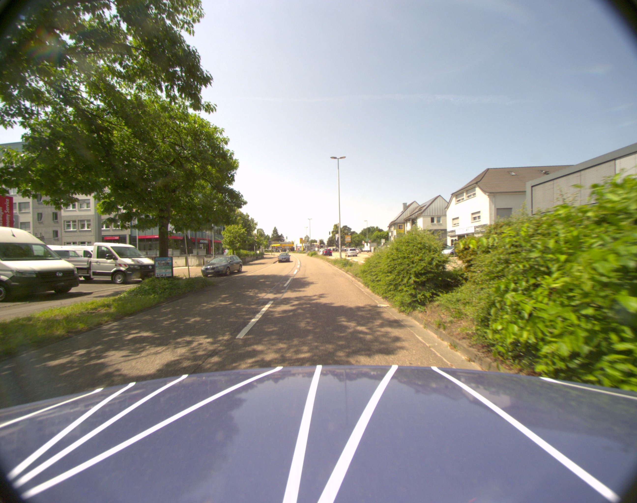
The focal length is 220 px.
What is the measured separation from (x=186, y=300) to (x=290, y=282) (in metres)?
5.11

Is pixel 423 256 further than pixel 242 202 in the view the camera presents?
No

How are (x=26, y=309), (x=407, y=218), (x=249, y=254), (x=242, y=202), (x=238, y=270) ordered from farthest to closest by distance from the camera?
(x=407, y=218), (x=249, y=254), (x=238, y=270), (x=242, y=202), (x=26, y=309)

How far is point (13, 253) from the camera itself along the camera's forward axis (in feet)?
29.5

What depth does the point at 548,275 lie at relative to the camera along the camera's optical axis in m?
1.99

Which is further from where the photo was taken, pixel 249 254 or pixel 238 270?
pixel 249 254

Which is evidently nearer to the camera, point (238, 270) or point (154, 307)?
point (154, 307)

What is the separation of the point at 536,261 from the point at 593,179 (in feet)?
74.4

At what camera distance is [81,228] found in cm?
3725

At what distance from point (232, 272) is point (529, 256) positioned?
17.2 metres

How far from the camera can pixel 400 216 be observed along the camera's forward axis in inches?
2282

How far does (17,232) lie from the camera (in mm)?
9198

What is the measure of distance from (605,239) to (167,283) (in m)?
12.1

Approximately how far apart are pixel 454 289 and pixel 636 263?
4924 mm

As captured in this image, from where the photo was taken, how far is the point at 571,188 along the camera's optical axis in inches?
686

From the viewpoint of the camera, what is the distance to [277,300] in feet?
25.9

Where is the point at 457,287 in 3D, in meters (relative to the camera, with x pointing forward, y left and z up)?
(5.77, -3.56, -0.87)

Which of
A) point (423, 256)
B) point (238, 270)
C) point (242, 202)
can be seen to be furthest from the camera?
point (238, 270)

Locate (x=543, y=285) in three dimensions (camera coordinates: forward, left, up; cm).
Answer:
(198, -199, -28)

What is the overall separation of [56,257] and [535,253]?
50.2ft

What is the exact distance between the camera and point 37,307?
300 inches

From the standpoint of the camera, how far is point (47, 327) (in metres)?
5.24

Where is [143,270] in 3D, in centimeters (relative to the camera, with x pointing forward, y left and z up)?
(1284, 1014, -95)
